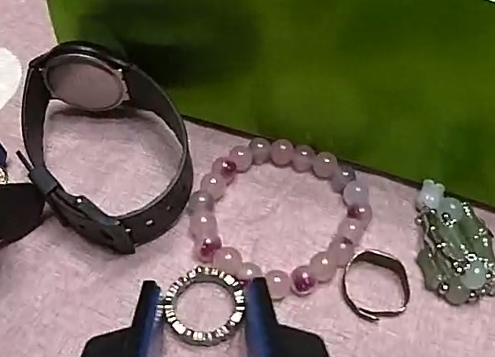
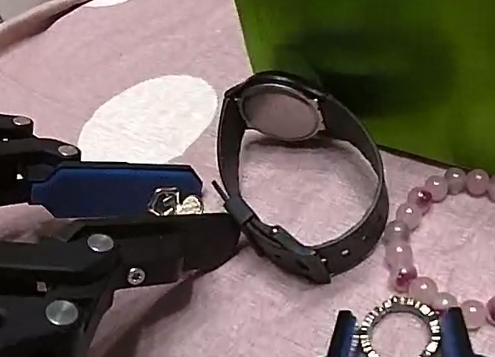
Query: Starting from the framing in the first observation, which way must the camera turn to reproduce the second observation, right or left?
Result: left
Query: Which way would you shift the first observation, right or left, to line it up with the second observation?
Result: right
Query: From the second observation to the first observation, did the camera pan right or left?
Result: right
